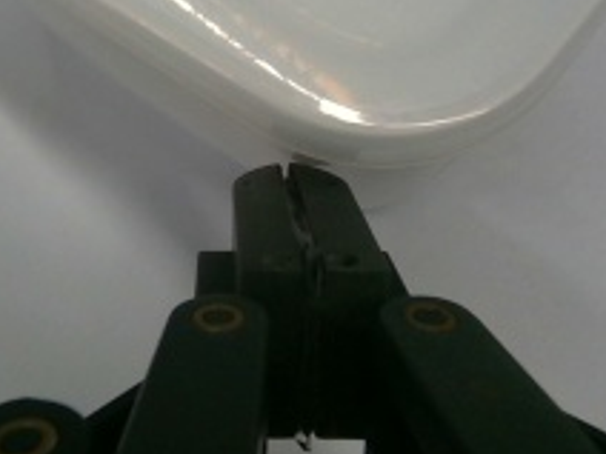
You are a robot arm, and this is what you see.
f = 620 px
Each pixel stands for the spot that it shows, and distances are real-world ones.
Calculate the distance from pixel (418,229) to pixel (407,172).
roughly 1.4 cm

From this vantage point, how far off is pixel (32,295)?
About 14.3 cm from the camera.

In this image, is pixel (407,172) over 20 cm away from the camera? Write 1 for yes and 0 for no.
0

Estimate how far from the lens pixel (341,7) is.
Roughly 15.7 cm.

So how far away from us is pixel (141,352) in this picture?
It's about 14.1 cm away.

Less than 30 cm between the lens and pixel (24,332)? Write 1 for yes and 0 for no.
1

